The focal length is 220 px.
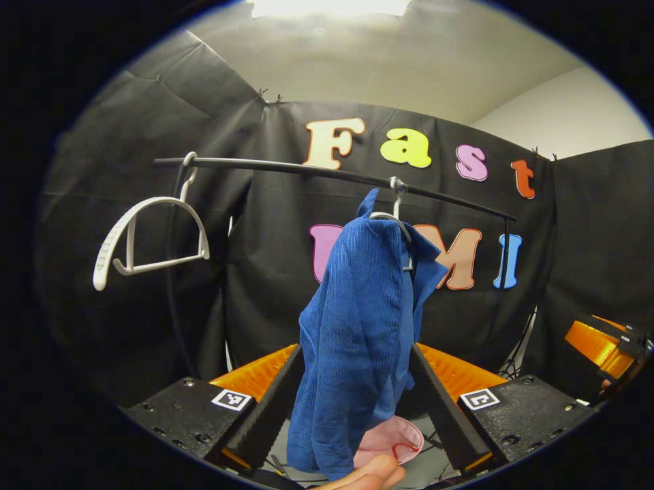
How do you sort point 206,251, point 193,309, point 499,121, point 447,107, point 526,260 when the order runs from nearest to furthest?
point 206,251 < point 193,309 < point 526,260 < point 499,121 < point 447,107

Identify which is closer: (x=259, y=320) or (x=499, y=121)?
(x=259, y=320)

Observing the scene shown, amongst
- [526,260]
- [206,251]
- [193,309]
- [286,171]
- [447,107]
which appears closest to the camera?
[286,171]

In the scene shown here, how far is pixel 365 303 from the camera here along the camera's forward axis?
0.639ft

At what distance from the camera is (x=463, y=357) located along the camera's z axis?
721 millimetres

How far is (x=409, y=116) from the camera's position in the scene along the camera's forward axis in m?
0.814

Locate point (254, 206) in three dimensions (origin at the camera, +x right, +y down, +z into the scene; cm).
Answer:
(-28.9, -17.0, 81.5)

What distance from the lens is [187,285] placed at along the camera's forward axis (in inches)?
23.07

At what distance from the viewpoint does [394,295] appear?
19.6 centimetres

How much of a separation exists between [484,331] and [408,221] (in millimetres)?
675

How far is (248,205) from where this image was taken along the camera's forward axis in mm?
810

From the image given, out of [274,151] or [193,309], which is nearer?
[193,309]

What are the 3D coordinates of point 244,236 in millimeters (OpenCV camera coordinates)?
(-321, -37, 798)

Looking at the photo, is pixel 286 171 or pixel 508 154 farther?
pixel 508 154

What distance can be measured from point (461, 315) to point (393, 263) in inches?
31.11

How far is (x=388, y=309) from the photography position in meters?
0.192

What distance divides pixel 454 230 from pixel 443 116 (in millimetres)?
2025

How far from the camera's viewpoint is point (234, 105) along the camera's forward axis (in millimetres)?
640

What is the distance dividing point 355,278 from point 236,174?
0.754 m

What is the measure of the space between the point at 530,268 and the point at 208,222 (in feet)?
4.530

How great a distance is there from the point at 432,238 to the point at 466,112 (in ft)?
6.915

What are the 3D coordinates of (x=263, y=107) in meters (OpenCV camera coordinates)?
(-0.342, -0.759, 0.832)

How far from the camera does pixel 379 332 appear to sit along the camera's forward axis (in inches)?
7.32
